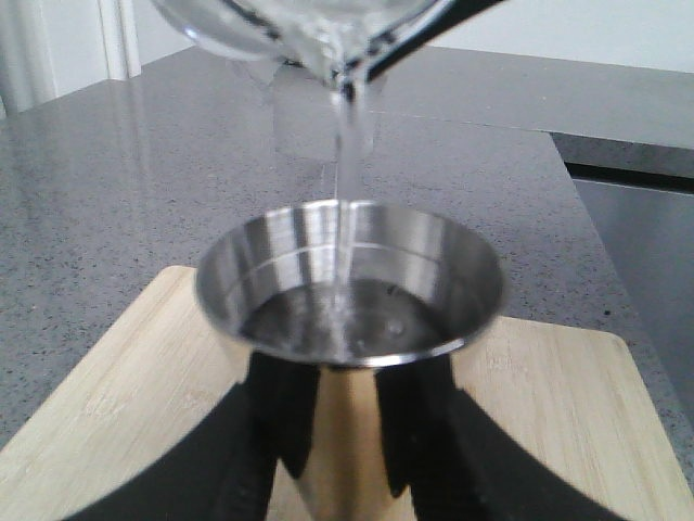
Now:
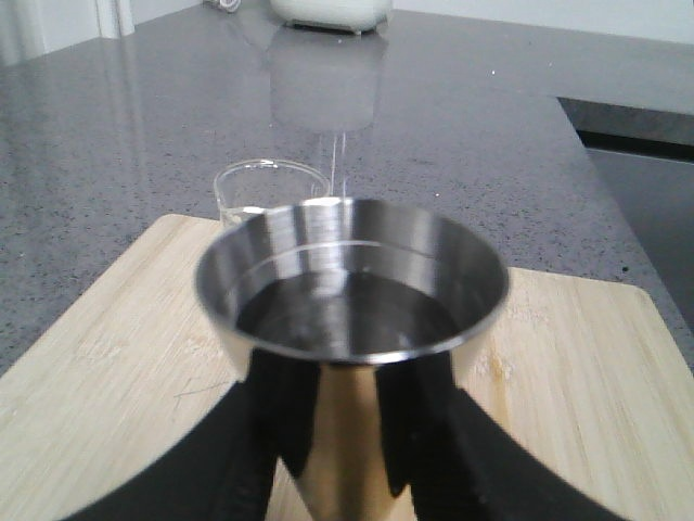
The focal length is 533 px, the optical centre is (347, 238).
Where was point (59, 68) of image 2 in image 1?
[69, 113]
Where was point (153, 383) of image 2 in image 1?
[154, 439]
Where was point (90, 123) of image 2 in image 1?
[99, 169]
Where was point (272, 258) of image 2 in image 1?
moved
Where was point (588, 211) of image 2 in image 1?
[574, 252]
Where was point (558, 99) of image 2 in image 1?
[551, 134]
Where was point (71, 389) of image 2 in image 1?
[79, 445]
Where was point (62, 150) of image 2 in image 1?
[72, 198]
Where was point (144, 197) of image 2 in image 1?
[149, 245]
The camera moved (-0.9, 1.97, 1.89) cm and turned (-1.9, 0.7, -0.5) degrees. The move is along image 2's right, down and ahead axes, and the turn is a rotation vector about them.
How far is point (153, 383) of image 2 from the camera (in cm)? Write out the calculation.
Match in image 1: (154, 439)
Lens distortion: small
Corrected for the turn = (154, 439) rotated by (1.9, -0.7, 0.5) degrees = (147, 418)
Disparity in y = 418 - 383 = 35 px
Pixels from centre = 418 - 238 = 180 px
Depth = (focal length * move down - pixels from centre * move ahead) / disparity = (533 * 1.97 - 180 * 1.89) / 35 = (1050.01 - 340.2) / 35 = 709.81 / 35 = 20.3 cm
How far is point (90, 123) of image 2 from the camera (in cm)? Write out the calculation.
Match in image 1: (99, 169)
Lens distortion: small
Corrected for the turn = (99, 169) rotated by (1.9, -0.7, 0.5) degrees = (90, 148)
Disparity in y = 148 - 123 = 25 px
Pixels from centre = 148 - 238 = -90 px
Depth = (focal length * move down - pixels from centre * move ahead) / disparity = (533 * 1.97 - (-90) * 1.89) / 25 = (1050.01 - (-170.1)) / 25 = 1220.11 / 25 = 48.8 cm
